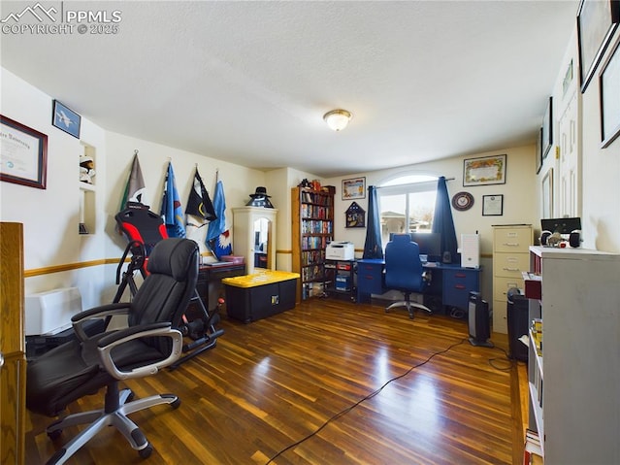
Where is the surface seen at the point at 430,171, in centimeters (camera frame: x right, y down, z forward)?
(194, -98, 392)

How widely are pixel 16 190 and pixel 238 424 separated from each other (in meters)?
2.28

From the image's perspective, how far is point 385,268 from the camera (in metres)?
3.53

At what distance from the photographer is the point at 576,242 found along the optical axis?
114cm

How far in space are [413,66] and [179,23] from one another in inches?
57.4

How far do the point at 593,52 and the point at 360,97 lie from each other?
4.35 ft

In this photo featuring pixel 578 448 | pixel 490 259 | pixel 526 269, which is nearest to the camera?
pixel 578 448

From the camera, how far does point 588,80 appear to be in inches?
44.9

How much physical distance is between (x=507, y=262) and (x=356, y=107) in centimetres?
251

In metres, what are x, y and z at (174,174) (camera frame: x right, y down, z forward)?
(-1.81, -0.78, 3.26)

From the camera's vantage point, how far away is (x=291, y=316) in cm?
340

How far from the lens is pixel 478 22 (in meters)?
1.32

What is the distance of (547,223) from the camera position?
54.8 inches

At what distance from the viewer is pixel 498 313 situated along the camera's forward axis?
2.89 meters

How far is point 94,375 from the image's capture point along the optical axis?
116 cm

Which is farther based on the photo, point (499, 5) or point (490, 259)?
point (490, 259)

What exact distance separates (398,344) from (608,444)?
70.9 inches

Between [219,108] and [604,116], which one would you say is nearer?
[604,116]

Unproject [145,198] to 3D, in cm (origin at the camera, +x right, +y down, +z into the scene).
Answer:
(-202, -42, 299)

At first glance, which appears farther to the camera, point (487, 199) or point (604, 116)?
point (487, 199)

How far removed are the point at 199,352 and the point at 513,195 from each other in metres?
4.30

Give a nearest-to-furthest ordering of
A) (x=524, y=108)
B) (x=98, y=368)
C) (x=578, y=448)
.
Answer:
(x=578, y=448)
(x=98, y=368)
(x=524, y=108)

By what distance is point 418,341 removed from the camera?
2.63 metres
